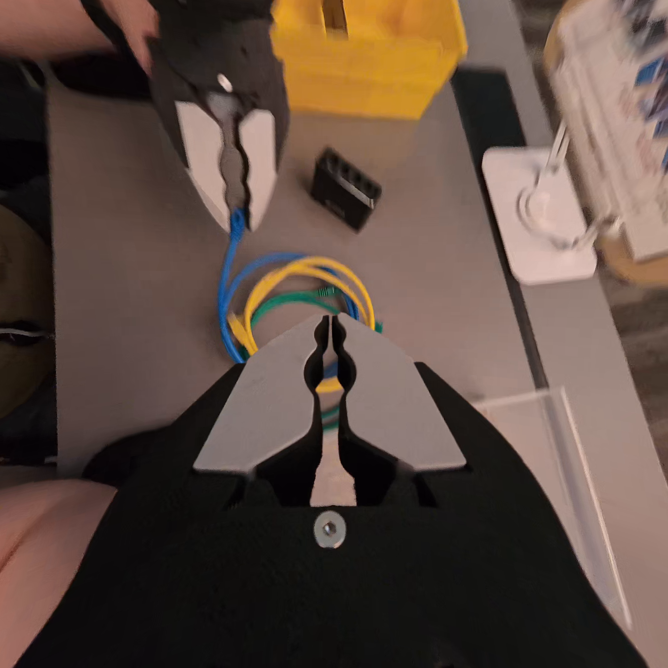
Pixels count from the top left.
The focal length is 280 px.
The yellow bin at (365, 68) sits 0.35 meters from the camera.
The switch at (343, 188) sits 0.33 meters from the camera.
Out of point (414, 662) and point (53, 51), the one further from the camera is point (53, 51).
From where the picture was taken, point (613, 212) is about 0.29 meters away.
Subtracting the depth of point (245, 401) from that of point (47, 593) gives 0.10 meters.
From the viewpoint of this photo, point (450, 135) is 0.45 meters away.
The distance between the lens and point (278, 382) is 0.09 meters.
The Euclidean distance from the switch at (343, 188) to the yellow bin at (365, 68) measures 0.16 meters.
